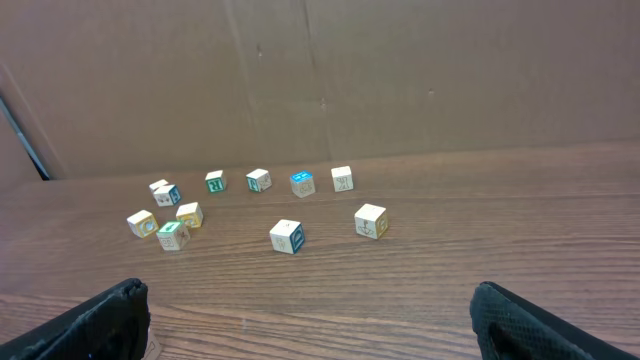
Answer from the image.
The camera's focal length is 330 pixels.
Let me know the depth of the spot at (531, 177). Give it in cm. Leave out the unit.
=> 46.8
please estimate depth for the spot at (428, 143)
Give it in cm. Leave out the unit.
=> 59.9
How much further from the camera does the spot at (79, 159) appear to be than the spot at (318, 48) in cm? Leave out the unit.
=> 29.6
